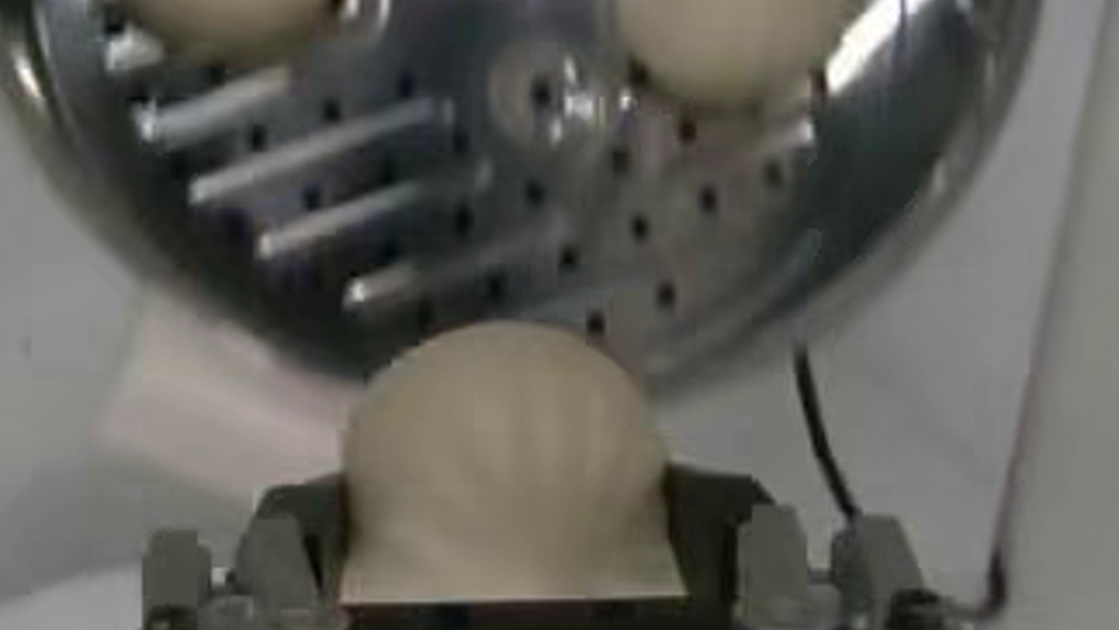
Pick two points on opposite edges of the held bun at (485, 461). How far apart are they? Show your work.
Physical size ≈ 6.7 cm
Edges: (345, 465), (667, 458)
Apparent size = √((667 - 345)² + (465 - 458)²) = 322 px
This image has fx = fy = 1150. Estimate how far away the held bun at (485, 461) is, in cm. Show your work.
Depth = focal length × physical size / apparent size = 1150 × 6.7 / 322 = 23.9 cm
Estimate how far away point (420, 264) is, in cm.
35.2
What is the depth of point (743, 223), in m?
0.362
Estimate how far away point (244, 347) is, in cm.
28.8
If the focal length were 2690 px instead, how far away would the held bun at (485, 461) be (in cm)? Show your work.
Depth = focal length × physical size / apparent size = 2690 × 6.7 / 322 = 56.0 cm
